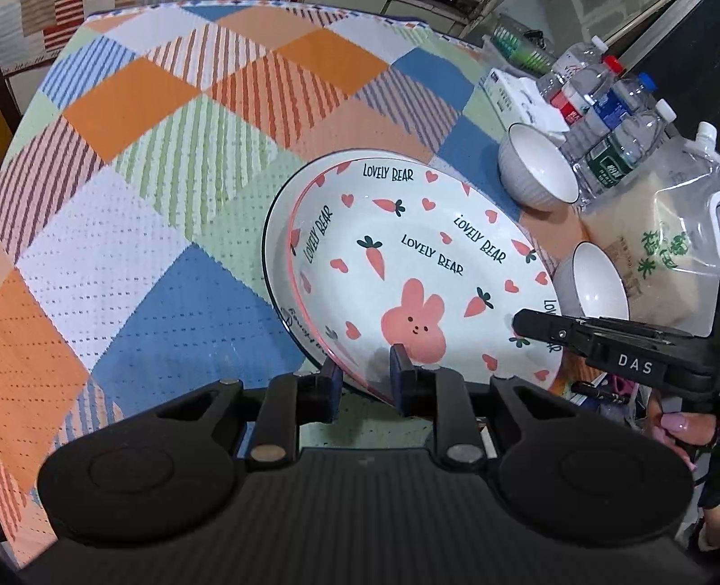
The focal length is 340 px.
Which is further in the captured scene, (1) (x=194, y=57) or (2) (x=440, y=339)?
(1) (x=194, y=57)

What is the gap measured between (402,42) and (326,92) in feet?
0.795

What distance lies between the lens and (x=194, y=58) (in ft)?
0.954

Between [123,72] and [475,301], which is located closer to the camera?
[475,301]

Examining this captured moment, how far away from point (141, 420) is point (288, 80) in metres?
0.365

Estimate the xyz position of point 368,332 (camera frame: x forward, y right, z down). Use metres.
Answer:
(0.169, 0.002, 0.027)

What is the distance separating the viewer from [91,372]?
0.533 feet

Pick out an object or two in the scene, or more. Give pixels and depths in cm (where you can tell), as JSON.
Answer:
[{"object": "bunny plate", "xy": [405, 270], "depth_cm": 20.2}, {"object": "dark-rimmed plate", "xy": [274, 252]}]

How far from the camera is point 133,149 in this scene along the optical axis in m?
0.229

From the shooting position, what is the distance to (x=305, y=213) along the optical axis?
0.180 metres

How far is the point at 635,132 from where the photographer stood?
1.003 ft

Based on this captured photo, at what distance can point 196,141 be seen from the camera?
0.254 m

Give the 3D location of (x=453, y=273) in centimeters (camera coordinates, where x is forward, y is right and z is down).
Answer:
(21.2, 5.8, -0.4)

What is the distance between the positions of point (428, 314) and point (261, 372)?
0.113m

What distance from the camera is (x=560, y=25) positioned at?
142.2cm

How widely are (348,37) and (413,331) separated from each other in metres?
0.446

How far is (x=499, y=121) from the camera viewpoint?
44.3cm
